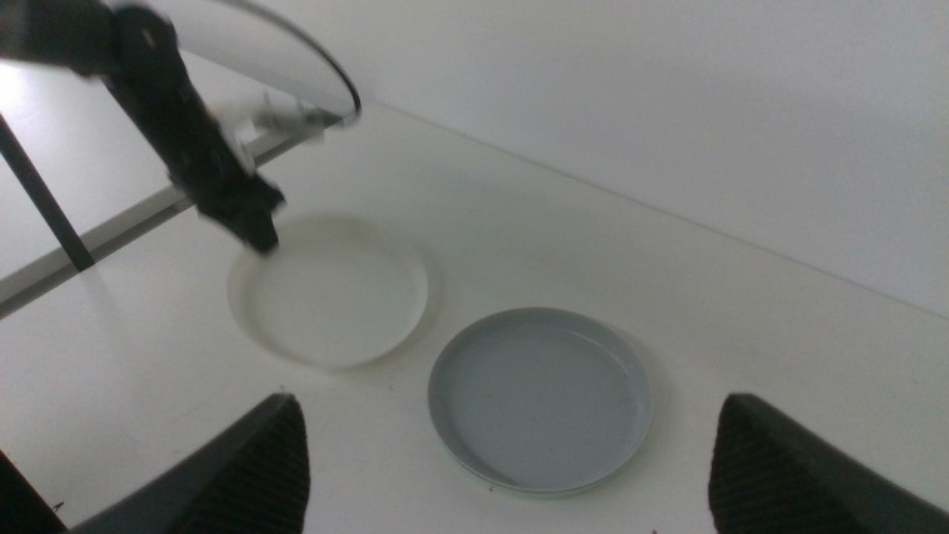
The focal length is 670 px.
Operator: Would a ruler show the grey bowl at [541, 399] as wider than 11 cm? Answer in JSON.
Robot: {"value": true}
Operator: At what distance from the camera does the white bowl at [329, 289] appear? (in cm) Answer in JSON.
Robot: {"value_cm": 67}
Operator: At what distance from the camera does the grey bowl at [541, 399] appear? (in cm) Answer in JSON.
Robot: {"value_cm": 56}
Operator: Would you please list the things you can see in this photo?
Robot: Two round shallow dishes, a white table, a black robot arm, a cable, dark gripper fingers
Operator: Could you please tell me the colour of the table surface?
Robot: White or off-white
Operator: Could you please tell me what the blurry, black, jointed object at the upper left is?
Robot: It appears to be a robot arm.
